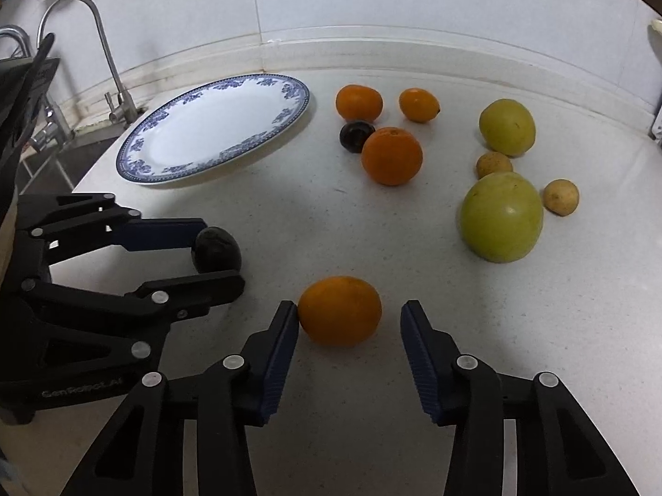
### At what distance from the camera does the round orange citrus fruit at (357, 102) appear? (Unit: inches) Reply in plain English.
The distance between the lens and the round orange citrus fruit at (357, 102) is 8.6 in.

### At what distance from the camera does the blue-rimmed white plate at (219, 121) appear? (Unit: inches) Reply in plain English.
The distance between the lens and the blue-rimmed white plate at (219, 121) is 10.1 in.

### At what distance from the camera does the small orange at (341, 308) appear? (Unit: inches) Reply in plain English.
The distance between the lens and the small orange at (341, 308) is 3.9 in.

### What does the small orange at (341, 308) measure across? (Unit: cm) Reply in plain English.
In reality, the small orange at (341, 308) is 3.2 cm wide.

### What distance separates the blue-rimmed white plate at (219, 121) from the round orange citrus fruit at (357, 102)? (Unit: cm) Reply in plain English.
The Euclidean distance from the blue-rimmed white plate at (219, 121) to the round orange citrus fruit at (357, 102) measures 14.4 cm.

